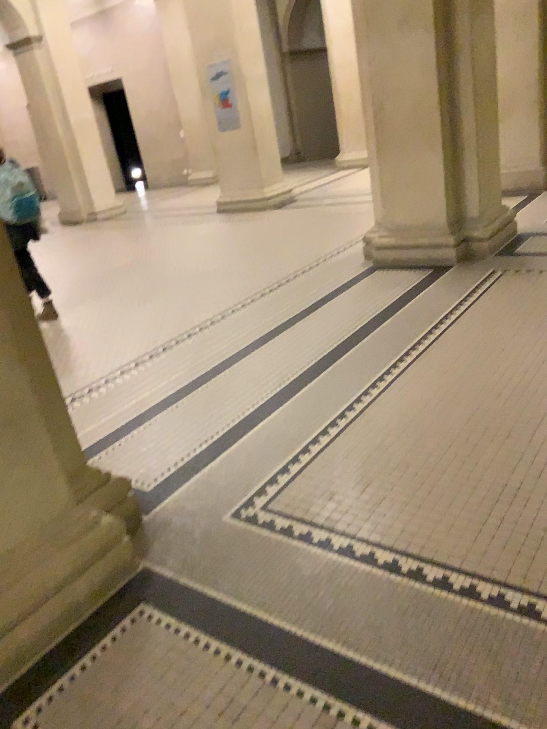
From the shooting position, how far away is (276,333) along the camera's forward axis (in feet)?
13.4

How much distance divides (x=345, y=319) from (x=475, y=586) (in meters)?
2.54

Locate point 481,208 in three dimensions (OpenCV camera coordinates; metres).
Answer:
(1.66, -1.18, 4.80)

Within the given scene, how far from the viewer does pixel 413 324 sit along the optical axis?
12.3 feet

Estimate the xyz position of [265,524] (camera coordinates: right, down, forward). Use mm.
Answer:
(-26, 607, 2197)

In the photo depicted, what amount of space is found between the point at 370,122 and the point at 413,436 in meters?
2.96

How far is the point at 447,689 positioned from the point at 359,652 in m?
0.24

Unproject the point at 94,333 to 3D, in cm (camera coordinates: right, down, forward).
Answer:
(-141, -18, 479)

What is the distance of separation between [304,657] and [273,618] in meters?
0.18

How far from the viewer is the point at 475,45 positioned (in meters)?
4.29

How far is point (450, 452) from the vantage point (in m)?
2.40

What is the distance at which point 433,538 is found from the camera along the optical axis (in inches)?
77.7

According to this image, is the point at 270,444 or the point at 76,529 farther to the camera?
the point at 270,444

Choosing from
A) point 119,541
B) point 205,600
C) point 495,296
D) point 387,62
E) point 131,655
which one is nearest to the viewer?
point 131,655

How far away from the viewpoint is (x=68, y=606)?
1837 mm

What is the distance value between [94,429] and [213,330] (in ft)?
4.69

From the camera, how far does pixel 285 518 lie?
7.23ft

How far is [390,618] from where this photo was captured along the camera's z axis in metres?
1.70

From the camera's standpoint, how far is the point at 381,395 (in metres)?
2.97

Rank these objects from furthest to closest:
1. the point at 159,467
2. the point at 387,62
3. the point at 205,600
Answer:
1. the point at 387,62
2. the point at 159,467
3. the point at 205,600

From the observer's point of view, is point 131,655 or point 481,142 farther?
point 481,142

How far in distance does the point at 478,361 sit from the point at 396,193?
7.03 ft
